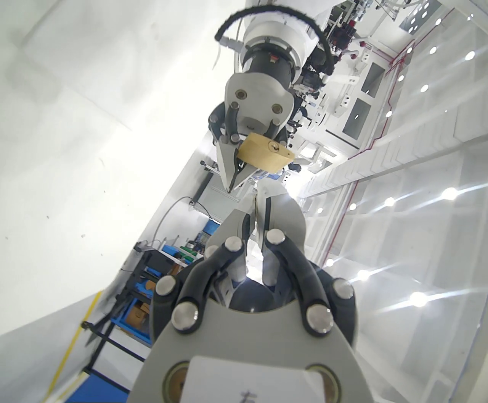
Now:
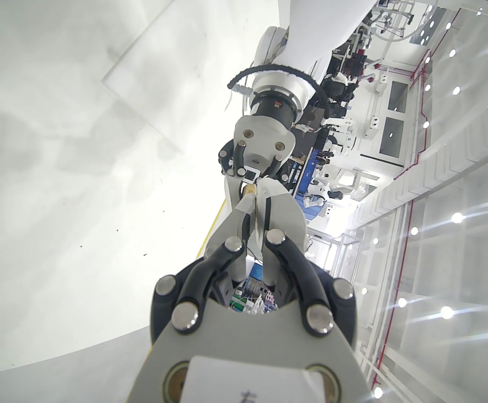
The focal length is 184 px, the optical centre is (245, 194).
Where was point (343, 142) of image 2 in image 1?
[313, 116]
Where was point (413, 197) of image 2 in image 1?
[359, 178]
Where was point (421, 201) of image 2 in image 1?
[364, 182]
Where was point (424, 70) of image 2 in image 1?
[403, 59]
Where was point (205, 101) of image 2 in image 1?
[163, 67]
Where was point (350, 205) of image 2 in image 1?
[306, 176]
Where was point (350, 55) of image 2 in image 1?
[340, 24]
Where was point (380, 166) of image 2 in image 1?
[340, 144]
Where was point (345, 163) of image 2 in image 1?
[310, 136]
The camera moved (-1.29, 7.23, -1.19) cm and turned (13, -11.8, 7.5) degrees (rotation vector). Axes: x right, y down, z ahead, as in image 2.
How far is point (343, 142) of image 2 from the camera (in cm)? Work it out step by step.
In image 1: (313, 116)
Lens distortion: small
Without the rotation = (313, 116) rotated by (-13, 11.8, -7.5) degrees = (344, 146)
Shift in y = 146 - 142 = 4 px, too small to triangulate
Depth by eye ~ 458.4 cm
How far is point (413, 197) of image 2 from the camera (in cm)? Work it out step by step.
In image 1: (359, 178)
Lens distortion: too large to triangulate
Depth by eye ~ 407.9 cm
